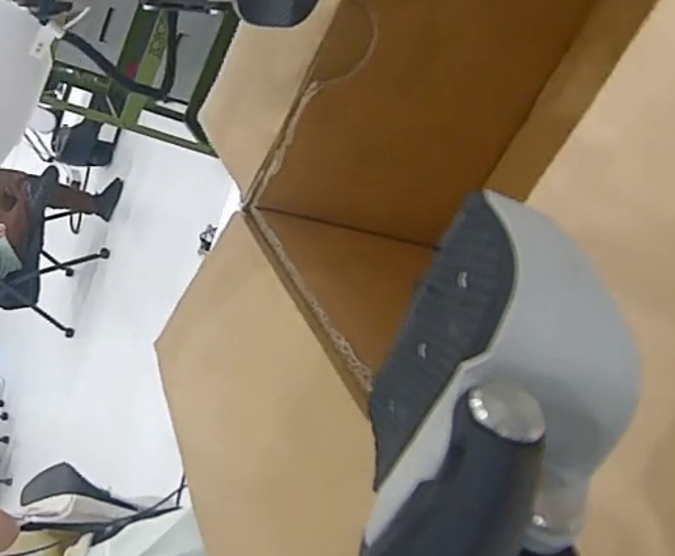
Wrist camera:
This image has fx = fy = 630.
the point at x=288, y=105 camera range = 38.2 centimetres
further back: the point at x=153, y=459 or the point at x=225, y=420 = the point at x=153, y=459
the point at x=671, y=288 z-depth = 18.6 centimetres
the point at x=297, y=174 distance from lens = 40.8 centimetres
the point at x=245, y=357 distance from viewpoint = 35.2 centimetres
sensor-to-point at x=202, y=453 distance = 35.8 centimetres
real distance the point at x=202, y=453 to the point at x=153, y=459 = 194.6 centimetres
